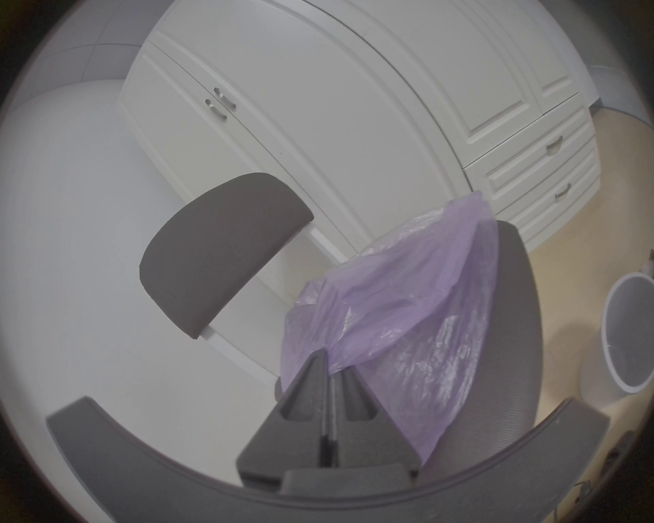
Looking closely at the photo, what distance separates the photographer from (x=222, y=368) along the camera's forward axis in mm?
588

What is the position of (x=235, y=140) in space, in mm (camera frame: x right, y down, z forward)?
(-275, -368, 431)

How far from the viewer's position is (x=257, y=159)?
45.8 cm

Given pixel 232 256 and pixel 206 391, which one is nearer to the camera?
pixel 232 256

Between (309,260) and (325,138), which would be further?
(309,260)

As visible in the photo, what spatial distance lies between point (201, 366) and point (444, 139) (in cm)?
108.2

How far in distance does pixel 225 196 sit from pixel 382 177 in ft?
1.287

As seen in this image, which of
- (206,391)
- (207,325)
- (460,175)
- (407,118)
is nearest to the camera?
(207,325)

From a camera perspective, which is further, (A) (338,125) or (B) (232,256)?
(A) (338,125)

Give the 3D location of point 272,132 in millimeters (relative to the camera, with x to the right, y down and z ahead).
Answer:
(-151, -360, 411)

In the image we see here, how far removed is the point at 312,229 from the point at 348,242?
0.495 ft

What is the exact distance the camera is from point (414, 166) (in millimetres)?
403

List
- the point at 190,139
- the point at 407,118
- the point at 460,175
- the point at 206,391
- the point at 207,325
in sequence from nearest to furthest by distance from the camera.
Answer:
the point at 207,325 < the point at 407,118 < the point at 460,175 < the point at 190,139 < the point at 206,391

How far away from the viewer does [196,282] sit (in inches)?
10.48

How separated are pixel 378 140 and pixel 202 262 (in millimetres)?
486

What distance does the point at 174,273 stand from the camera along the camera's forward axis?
0.250 m

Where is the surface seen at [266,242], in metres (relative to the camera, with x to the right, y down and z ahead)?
(-0.126, -0.043, 0.358)

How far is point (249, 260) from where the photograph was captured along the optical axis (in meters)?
0.332

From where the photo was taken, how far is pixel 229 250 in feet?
1.025

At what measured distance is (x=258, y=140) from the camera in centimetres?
42.8

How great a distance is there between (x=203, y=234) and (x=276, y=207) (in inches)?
6.67

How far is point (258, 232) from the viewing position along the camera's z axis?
1.154 feet

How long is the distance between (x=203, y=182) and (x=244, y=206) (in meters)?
0.352
